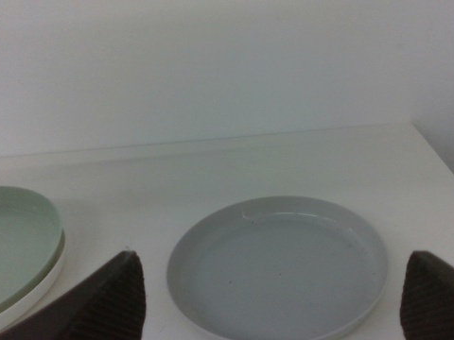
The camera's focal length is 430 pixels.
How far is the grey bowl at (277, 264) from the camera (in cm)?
35.6
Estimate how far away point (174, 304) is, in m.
0.323
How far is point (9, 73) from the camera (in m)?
0.606
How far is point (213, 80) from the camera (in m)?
0.608
